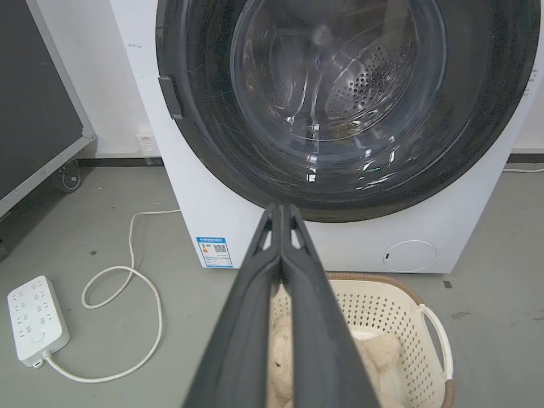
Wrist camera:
How much is the distance from the spot at pixel (378, 297) to the spot at pixel (336, 279) (m)? Format: JSON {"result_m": 0.093}
Straight-line distance, the spot at pixel (170, 251) to the spot at pixel (96, 164) (m)? Format: JSON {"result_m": 0.745}
Estimate how far from the lens the spot at pixel (96, 164) is. Use m. Format: JSON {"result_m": 1.270}
If I drew a straight line from the spot at pixel (341, 225) to the spot at pixel (524, 297), how long would it be (m)? Format: JSON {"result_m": 0.472}
Is the spot at pixel (336, 279) or the spot at pixel (524, 297) the nearer one? Format: JSON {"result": "spot at pixel (336, 279)"}
Please verify whether the lens is less than 1 meter from the spot at pixel (394, 146). Format: JSON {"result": true}
Is the spot at pixel (170, 251) nearer to the camera than the spot at pixel (378, 297), or the other way round? Format: JSON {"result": "spot at pixel (378, 297)"}
Is the spot at pixel (341, 225) less than 1.2 meters away from where the picture was taken? Format: JSON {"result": true}
